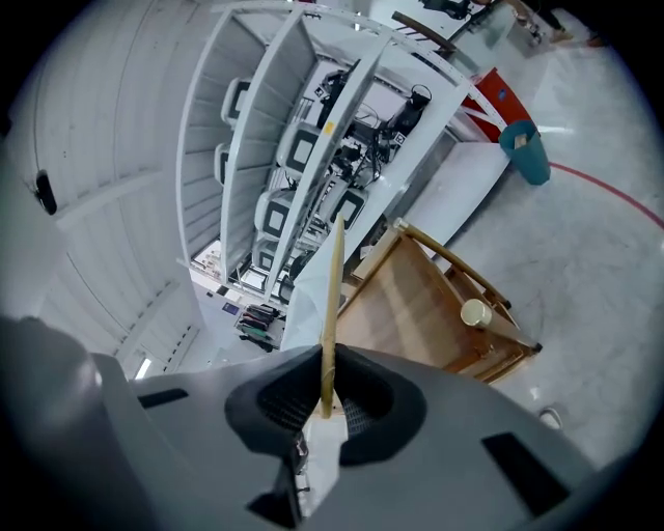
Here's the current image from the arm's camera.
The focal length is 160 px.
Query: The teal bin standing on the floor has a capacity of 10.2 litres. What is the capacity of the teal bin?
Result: 10.2 litres.
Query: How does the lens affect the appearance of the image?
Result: Strong fisheye distortion with dark corners.
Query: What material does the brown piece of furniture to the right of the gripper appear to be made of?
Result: It appears to be made of wood.
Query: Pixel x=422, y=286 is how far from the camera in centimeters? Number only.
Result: 23.6
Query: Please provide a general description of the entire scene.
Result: The photo presents a wide-angle view of an indoor workspace with white walls and a smooth, pale floor. A gripper in the foreground holds a slender, pale yellowish object, with a brown piece of furniture to its right. Beyond it are a white frame structure, assorted dark equipment, a teal bin and a red object.
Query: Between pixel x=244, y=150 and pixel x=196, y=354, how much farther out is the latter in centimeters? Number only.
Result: 220.2
